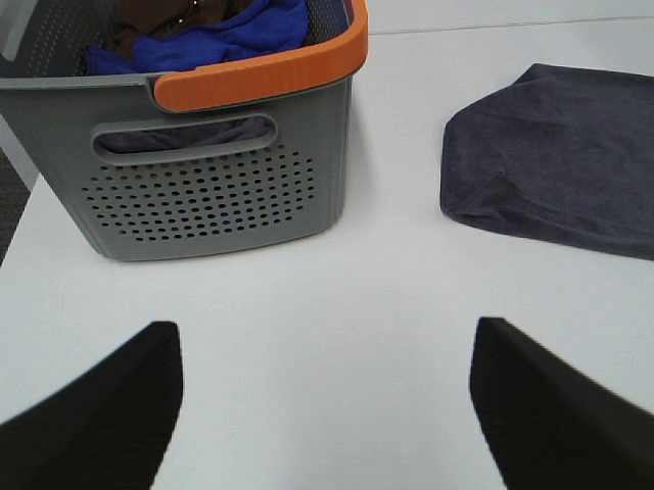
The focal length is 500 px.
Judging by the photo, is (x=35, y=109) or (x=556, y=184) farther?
(x=556, y=184)

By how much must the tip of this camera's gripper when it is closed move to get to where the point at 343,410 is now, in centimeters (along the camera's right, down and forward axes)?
(1.3, 10.1, 23.7)

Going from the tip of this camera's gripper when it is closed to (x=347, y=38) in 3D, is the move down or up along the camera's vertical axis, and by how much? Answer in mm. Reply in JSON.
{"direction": "up", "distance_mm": 147}

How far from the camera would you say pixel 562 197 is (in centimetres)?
48.7

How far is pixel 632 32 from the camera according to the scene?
689 mm

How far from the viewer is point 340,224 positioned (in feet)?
1.550

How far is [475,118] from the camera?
0.558 meters

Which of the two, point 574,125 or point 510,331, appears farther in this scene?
point 574,125

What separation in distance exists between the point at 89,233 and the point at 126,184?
80 mm

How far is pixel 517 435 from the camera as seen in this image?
98 mm

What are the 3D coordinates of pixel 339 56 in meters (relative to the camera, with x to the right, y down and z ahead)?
(0.009, -0.104, 0.316)

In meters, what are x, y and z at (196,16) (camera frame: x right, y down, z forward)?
(-0.152, -0.244, 0.601)

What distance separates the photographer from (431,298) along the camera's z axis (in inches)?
16.43

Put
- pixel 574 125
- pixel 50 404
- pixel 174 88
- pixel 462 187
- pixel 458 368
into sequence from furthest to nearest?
pixel 574 125, pixel 462 187, pixel 458 368, pixel 174 88, pixel 50 404

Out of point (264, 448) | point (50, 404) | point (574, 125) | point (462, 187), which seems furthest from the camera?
point (574, 125)

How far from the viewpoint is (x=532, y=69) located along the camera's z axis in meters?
0.608

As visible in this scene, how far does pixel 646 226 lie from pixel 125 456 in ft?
1.626

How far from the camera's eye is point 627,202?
0.481 metres

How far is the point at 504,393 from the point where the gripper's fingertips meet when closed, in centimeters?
4.1

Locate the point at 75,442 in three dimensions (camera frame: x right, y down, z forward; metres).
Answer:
(-0.035, 0.031, 0.071)

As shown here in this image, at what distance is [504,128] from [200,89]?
0.369 m

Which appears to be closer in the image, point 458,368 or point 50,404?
point 50,404

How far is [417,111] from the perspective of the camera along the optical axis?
58.4 cm

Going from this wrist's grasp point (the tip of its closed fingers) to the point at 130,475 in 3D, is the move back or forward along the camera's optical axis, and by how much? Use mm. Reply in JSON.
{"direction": "back", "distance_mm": 29}

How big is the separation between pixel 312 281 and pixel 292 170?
4.02 inches

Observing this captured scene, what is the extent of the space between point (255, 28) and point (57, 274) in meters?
0.337

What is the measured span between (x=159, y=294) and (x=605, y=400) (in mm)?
391
